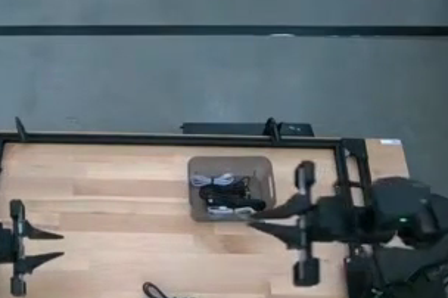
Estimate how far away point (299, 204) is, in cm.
68.7
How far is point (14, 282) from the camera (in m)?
0.85
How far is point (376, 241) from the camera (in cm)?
68.0
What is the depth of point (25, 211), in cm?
94.2
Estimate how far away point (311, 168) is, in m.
0.69
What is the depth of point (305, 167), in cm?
68.8
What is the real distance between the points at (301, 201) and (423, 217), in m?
0.17
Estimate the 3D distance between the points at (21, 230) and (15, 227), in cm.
1.4
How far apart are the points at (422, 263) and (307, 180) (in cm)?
36.6
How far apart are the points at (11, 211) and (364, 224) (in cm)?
61.3
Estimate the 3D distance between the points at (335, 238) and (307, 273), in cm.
6.7
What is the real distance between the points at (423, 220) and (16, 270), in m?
0.68
